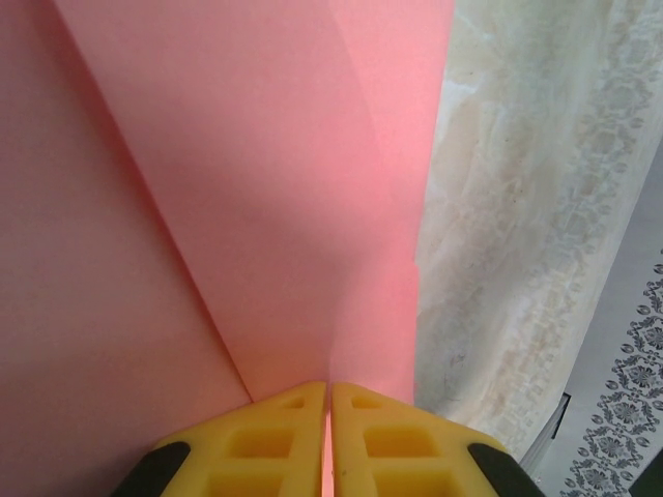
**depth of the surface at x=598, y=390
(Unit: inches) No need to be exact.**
24

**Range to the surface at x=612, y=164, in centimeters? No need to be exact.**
28

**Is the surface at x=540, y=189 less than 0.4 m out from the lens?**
Yes

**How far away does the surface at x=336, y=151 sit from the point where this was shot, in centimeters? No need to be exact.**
7

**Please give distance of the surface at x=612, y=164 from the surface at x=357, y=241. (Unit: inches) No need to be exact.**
11

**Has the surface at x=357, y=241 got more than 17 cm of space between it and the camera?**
No

